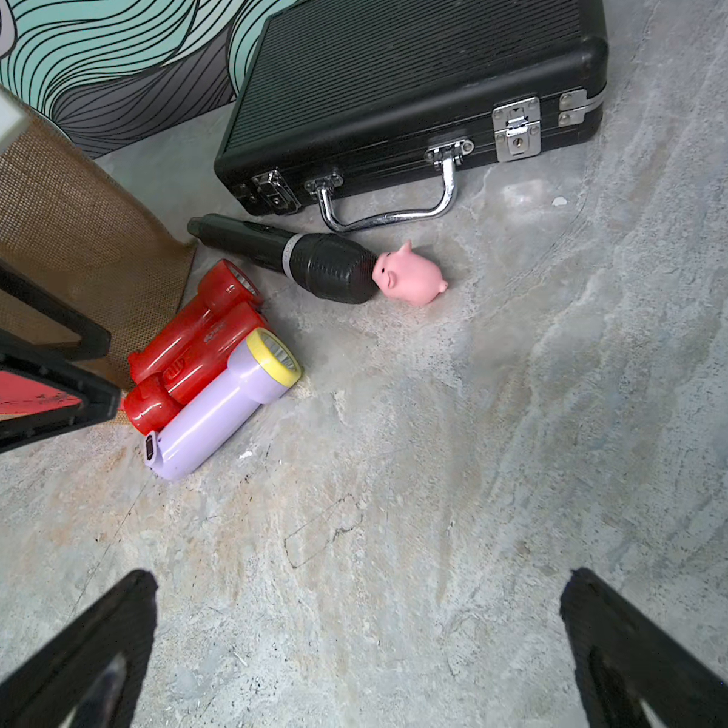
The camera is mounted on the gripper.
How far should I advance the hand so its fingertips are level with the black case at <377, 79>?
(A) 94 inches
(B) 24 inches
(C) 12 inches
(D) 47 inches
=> C
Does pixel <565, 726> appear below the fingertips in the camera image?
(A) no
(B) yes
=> B
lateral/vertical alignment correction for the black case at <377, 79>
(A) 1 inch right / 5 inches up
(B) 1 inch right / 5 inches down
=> A
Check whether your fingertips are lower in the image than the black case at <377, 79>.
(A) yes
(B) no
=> A
